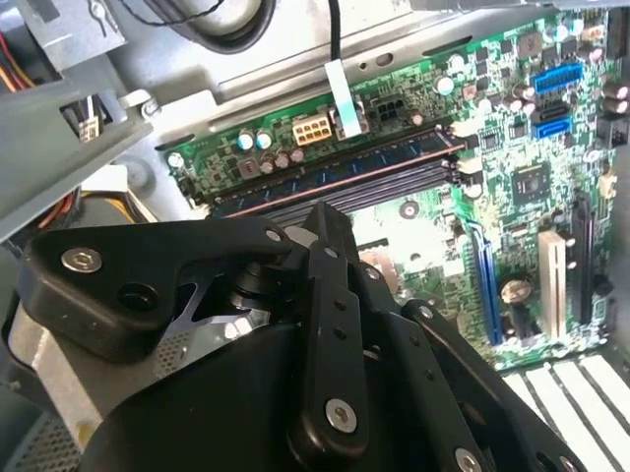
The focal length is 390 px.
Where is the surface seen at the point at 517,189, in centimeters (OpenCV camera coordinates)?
(11.9, -2.7, 22.8)

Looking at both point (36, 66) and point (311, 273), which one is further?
point (36, 66)

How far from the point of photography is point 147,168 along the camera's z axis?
23.1 centimetres

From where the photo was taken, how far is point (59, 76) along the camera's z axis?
18.6 centimetres

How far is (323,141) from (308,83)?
0.106ft

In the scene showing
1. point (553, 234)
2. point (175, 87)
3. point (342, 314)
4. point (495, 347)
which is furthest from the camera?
point (495, 347)

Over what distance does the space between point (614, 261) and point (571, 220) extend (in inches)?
1.87

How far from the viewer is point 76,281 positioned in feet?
0.21

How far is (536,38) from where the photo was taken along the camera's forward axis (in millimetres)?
187

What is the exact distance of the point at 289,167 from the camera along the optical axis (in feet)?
0.70

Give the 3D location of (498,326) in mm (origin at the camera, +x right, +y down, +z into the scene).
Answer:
(129, 64, 271)

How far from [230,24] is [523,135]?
0.546 feet

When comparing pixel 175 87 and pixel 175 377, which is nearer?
pixel 175 377

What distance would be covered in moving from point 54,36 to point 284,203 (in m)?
0.13

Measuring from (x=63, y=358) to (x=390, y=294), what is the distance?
0.09 m

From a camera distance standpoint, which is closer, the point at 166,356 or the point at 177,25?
the point at 177,25

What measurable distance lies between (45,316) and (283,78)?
0.580 ft

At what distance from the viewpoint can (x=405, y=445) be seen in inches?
2.70

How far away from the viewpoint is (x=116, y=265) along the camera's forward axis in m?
0.07

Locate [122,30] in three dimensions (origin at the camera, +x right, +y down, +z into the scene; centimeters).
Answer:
(-7.3, -7.8, 14.7)

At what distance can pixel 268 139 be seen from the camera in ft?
0.67

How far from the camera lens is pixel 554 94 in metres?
0.20

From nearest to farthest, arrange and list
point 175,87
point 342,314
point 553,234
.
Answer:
point 342,314, point 175,87, point 553,234
